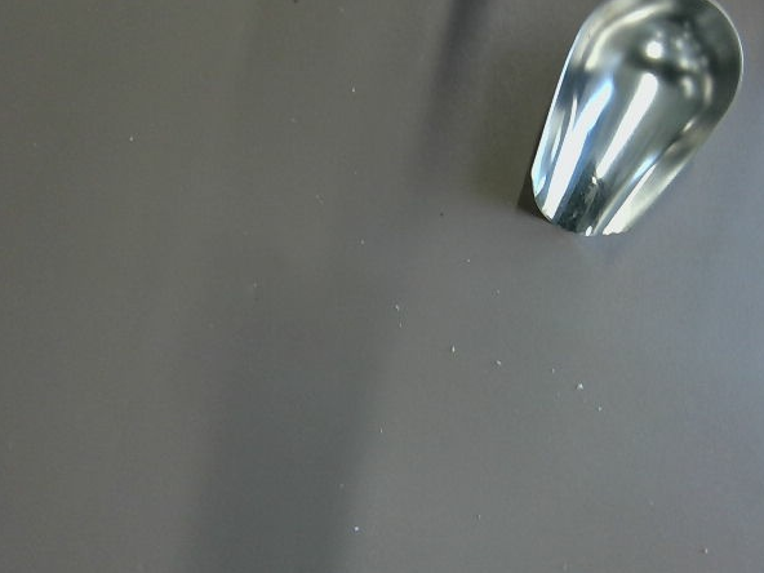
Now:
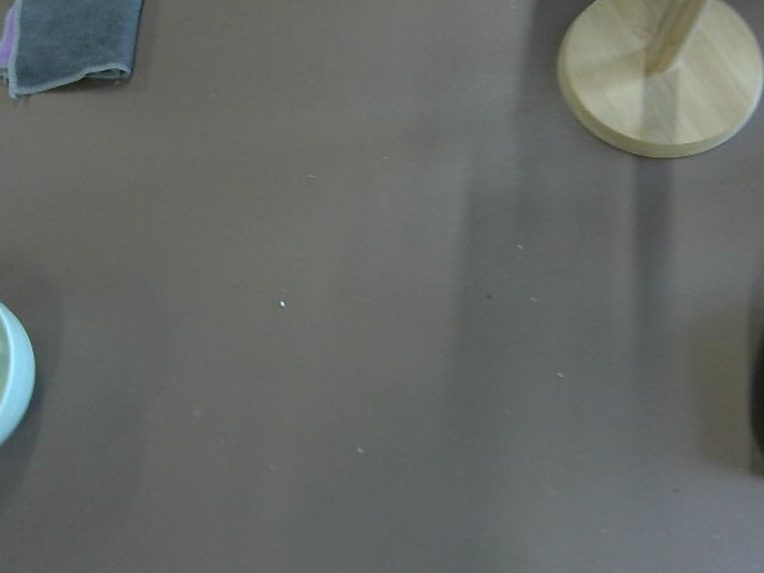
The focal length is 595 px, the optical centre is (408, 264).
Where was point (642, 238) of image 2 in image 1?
out of view
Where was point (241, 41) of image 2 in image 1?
out of view
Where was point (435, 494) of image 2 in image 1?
[280, 190]
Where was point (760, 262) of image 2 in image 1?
out of view
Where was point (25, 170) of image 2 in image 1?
out of view
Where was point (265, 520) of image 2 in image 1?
[90, 218]
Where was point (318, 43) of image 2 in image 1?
out of view
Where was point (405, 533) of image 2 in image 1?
[247, 230]
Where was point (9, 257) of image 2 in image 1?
out of view
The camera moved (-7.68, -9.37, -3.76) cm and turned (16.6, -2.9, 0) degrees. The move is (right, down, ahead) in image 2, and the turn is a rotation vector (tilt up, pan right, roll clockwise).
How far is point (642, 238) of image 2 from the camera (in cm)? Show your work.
In image 1: out of view, so can't triangulate
Estimated depth ≈ 44.5 cm
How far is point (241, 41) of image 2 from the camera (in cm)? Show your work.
In image 1: out of view, so can't triangulate
Estimated depth ≈ 51.8 cm
